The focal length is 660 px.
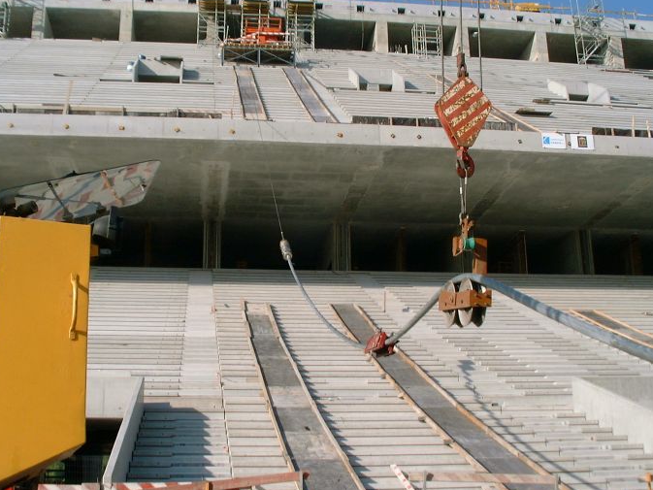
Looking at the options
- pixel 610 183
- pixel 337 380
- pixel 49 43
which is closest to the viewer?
pixel 337 380

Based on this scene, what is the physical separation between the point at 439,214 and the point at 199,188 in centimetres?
790

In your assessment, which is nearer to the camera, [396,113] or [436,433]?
[436,433]

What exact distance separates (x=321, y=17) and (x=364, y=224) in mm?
16174

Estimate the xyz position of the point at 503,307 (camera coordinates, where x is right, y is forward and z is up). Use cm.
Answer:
(476, 1766, -167)

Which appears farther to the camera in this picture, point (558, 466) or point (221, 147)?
point (221, 147)

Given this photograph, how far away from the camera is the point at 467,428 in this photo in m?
9.78

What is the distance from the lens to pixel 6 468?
3.09m

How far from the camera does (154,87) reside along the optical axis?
2374cm

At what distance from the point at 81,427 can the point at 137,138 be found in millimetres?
13816

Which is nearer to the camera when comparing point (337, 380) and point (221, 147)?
point (337, 380)

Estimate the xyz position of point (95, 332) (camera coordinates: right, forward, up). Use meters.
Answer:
(-4.97, 14.20, -1.88)

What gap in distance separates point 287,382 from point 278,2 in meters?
26.9

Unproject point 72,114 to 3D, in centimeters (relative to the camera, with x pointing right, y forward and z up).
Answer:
(-629, 1635, 322)

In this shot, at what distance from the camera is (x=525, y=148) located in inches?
691

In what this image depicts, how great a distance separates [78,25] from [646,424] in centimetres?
3333

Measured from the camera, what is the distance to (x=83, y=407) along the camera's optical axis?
139 inches

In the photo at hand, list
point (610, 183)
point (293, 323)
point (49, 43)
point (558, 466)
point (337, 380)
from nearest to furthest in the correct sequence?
point (558, 466)
point (337, 380)
point (293, 323)
point (610, 183)
point (49, 43)

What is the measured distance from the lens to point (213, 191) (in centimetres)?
1944

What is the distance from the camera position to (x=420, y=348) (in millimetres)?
13786

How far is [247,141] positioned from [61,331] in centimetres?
1371

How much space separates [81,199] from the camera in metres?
5.52

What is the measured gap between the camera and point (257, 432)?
9.47m
